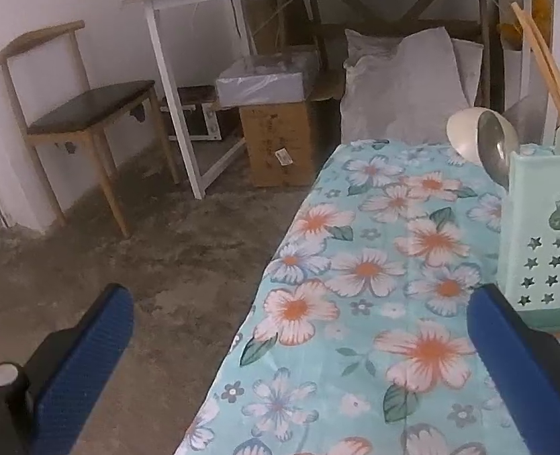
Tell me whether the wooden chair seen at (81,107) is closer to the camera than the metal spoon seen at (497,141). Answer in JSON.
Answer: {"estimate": false}
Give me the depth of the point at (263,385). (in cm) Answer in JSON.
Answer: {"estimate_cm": 27.0}
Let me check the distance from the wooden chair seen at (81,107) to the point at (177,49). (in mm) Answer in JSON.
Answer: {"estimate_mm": 858}
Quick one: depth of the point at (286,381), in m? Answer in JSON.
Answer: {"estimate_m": 0.267}
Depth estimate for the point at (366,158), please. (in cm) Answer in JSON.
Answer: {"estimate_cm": 50.1}
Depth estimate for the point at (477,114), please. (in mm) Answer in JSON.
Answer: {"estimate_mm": 265}
